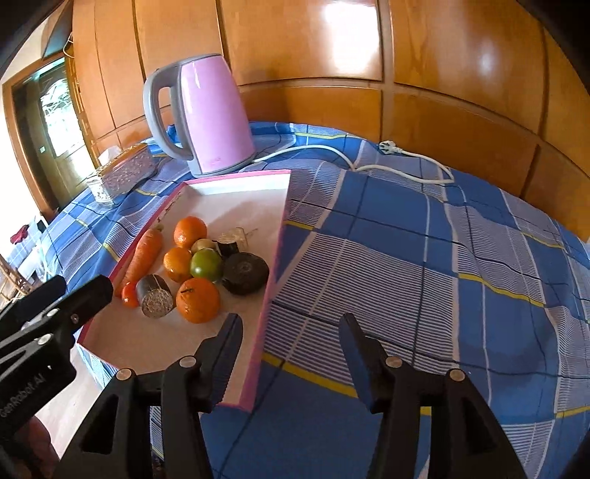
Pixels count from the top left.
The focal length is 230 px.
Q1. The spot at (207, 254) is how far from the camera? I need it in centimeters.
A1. around 20.0 cm

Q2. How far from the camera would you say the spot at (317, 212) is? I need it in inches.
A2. around 11.2 in

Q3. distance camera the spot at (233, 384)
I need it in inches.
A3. around 5.6 in

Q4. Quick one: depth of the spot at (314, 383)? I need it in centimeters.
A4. around 14.4 cm

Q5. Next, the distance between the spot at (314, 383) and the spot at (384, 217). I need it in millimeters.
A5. around 212 mm

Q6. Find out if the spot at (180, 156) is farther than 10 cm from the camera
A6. yes

